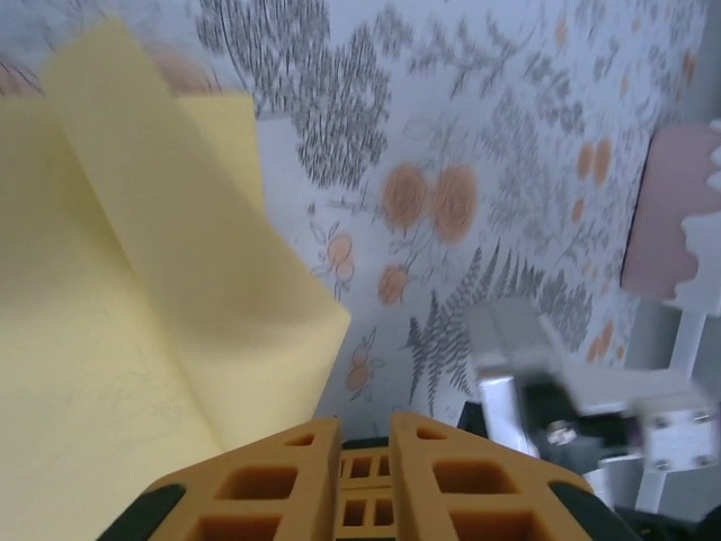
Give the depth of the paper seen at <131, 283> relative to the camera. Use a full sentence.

The paper seen at <131, 283> has a depth from the camera of 12.2 cm.

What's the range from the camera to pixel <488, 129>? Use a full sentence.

In this image, the depth of pixel <488, 129> is roughly 23.4 cm.

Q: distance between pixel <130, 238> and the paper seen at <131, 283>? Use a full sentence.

As the crow flies, pixel <130, 238> to the paper seen at <131, 283> is 1.5 cm.

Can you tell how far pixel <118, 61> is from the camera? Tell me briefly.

The camera's distance to pixel <118, 61> comes out to 10.6 cm.

